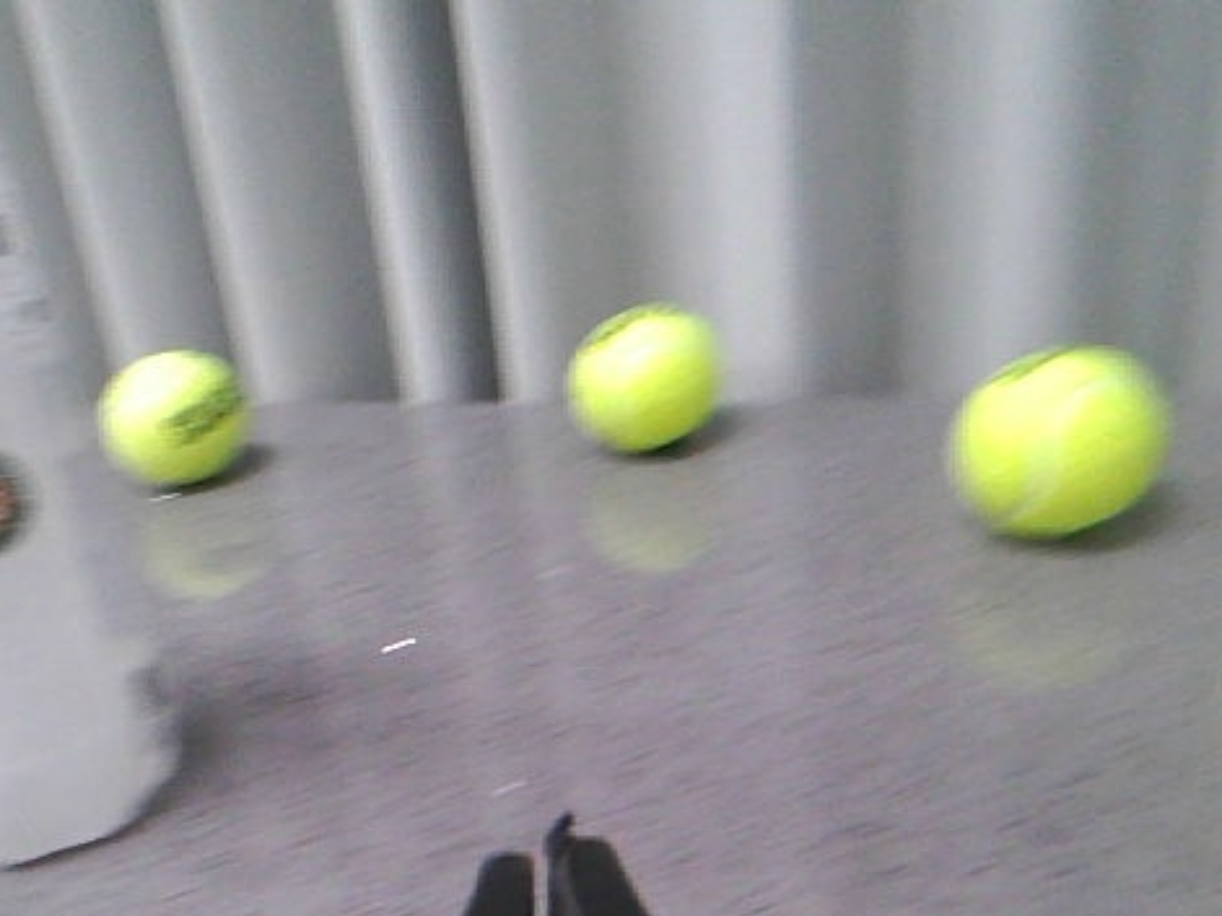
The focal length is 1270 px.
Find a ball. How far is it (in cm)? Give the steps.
Pixel: (1057, 447)
Endpoints: (1024, 360), (1096, 523)
Span in pixels = √((1096 − 1024)² + (523 − 360)²) = 178 px
True span ≈ 6.4 cm
Depth = focal length × true span ÷ span in pixels = 1270 × 6.4 ÷ 178 = 45.7 cm
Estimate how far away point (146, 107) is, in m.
0.754
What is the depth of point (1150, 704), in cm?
38.0
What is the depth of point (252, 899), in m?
0.357
